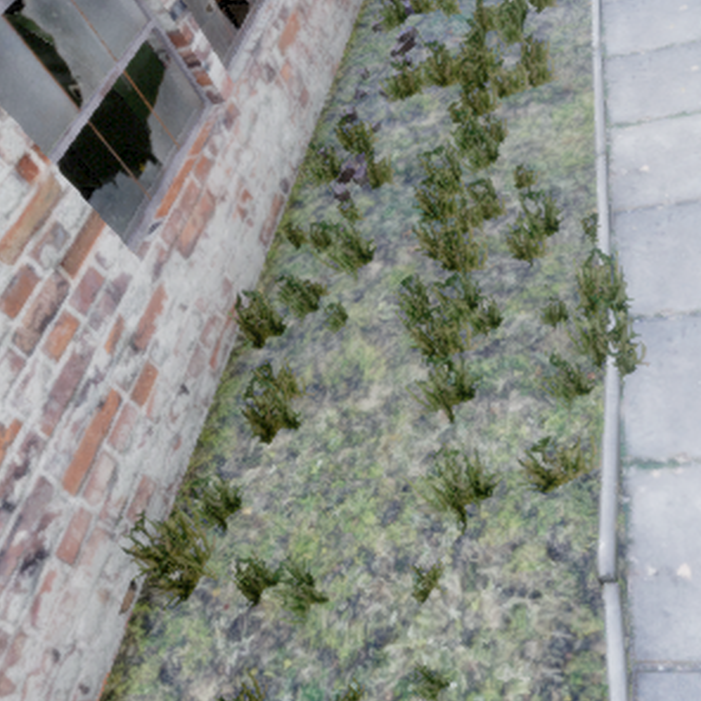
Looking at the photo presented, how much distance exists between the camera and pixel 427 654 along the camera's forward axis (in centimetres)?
412

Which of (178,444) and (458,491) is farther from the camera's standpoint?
(178,444)

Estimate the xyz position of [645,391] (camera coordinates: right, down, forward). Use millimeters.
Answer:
(1760, 239, 4363)

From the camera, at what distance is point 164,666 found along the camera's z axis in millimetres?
4754

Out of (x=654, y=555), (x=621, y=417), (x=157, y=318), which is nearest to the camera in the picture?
(x=654, y=555)

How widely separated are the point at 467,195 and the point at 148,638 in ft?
12.1

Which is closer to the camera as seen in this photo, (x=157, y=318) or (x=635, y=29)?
(x=157, y=318)

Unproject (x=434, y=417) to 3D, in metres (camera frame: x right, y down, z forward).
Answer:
(0.56, 0.40, 4.91)

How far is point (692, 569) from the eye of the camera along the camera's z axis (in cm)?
374

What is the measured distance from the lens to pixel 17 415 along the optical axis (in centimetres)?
437

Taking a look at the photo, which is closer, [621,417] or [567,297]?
[621,417]

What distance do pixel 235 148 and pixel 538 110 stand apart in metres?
2.61

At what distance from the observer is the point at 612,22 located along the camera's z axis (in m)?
6.62

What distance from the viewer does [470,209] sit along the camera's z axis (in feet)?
18.3

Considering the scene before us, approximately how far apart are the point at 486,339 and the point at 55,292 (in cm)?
261

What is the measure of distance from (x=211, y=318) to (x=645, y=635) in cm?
362

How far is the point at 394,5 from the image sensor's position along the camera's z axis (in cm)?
847

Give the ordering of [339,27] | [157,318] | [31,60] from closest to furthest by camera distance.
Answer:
[157,318] < [31,60] < [339,27]

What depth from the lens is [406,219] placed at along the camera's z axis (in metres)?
6.14

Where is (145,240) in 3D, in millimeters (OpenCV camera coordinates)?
(-1336, -784, 5362)

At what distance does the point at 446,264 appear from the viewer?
548 cm

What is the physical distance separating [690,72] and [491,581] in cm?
441

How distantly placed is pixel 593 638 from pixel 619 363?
1475mm
